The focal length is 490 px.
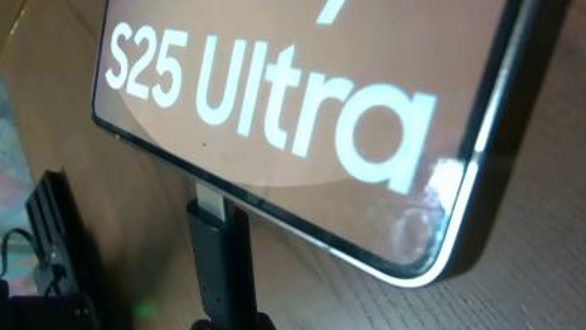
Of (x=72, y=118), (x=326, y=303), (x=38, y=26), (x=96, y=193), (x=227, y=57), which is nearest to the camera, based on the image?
(x=227, y=57)

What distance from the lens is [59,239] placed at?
1.573 ft

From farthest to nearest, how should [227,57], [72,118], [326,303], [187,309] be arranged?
[72,118] > [187,309] > [326,303] > [227,57]

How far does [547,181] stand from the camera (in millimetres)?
261

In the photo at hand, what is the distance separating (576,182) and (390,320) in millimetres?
118

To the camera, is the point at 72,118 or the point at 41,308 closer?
the point at 41,308

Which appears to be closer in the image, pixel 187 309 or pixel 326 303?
pixel 326 303

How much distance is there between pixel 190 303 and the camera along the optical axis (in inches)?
15.19

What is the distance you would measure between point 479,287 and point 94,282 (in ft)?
1.154

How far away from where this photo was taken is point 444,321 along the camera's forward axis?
0.273 meters

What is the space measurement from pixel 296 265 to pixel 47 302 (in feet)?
0.782

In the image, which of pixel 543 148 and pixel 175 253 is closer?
pixel 543 148

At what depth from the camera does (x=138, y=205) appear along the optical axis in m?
0.451

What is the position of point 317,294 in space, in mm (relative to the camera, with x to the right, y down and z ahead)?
(15, 85, 320)

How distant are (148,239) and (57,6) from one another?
412mm

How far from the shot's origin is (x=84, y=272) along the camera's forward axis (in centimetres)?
45.9

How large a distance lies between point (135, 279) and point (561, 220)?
0.337m

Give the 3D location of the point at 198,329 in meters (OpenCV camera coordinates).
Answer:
(-0.018, 0.031, 0.088)

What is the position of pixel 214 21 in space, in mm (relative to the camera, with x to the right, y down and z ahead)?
(-12, -22, 73)

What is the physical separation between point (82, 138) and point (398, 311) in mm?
408

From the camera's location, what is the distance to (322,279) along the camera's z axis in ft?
1.055

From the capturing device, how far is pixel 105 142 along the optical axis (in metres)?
0.507

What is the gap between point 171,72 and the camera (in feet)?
0.257
